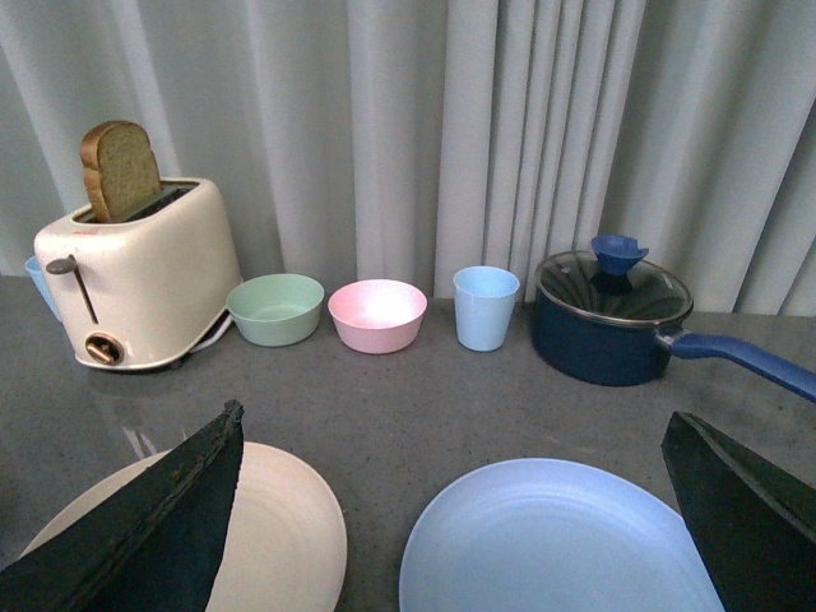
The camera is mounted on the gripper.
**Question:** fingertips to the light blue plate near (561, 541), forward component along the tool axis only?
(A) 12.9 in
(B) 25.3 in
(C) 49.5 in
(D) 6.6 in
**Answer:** (D) 6.6 in

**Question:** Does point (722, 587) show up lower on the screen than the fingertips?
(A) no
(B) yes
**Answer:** (B) yes

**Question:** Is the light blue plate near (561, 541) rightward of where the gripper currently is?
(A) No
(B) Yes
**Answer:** (B) Yes

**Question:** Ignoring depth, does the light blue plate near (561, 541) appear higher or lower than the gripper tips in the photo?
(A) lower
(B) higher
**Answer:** (A) lower

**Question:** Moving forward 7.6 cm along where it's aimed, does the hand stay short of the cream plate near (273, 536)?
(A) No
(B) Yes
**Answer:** (B) Yes

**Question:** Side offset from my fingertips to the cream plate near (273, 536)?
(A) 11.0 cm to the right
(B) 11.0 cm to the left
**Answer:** (B) 11.0 cm to the left

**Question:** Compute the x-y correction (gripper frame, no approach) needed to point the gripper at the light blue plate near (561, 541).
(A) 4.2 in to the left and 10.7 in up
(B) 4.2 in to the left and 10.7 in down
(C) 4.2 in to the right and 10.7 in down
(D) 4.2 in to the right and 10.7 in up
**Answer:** (C) 4.2 in to the right and 10.7 in down

